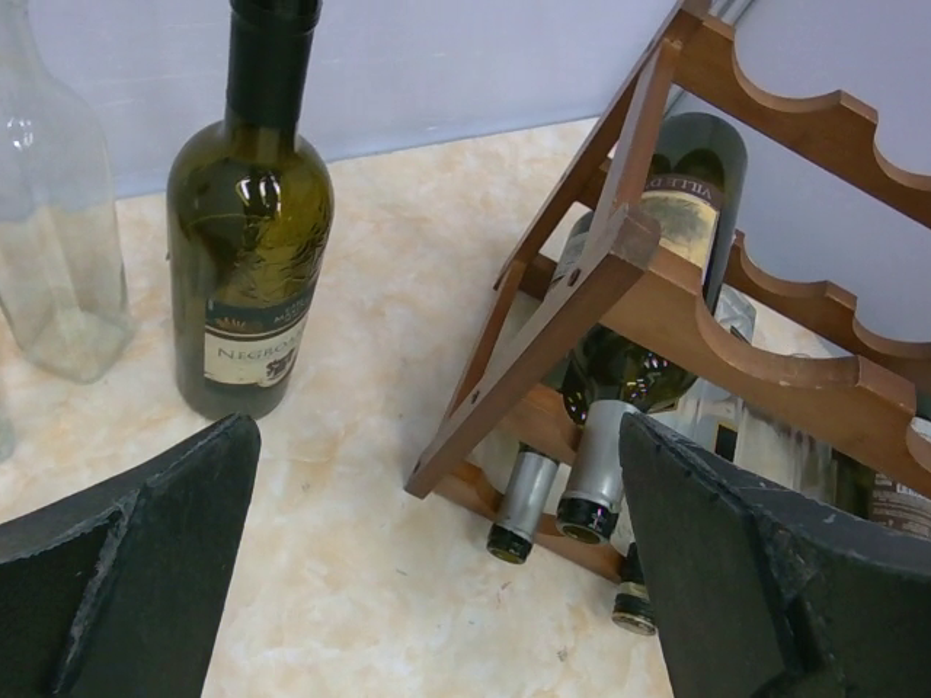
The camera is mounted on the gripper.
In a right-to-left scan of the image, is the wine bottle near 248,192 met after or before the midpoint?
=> after
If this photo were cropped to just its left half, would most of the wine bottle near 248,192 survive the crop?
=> yes
